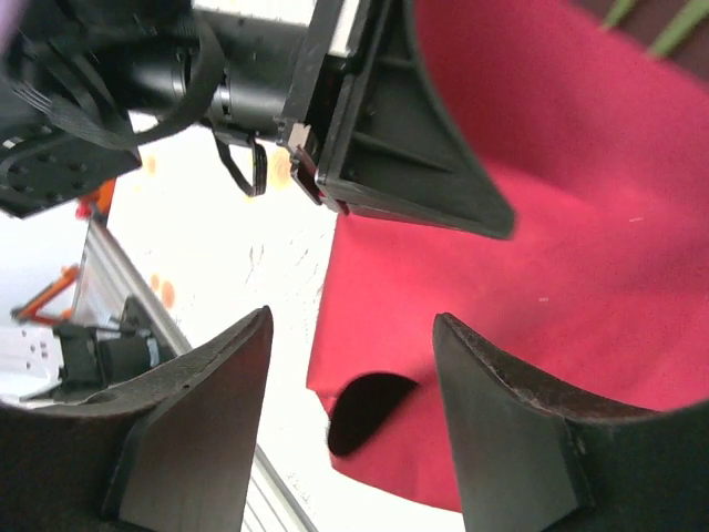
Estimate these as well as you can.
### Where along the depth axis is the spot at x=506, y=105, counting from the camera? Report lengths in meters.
0.256 meters

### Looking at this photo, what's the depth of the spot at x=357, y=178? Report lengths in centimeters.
18.9 centimeters

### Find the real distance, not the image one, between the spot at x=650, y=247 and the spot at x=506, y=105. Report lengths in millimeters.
111 millimeters

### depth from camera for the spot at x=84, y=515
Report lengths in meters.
0.054 meters

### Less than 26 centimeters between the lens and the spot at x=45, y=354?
no

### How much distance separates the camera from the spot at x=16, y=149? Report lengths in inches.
7.3 inches

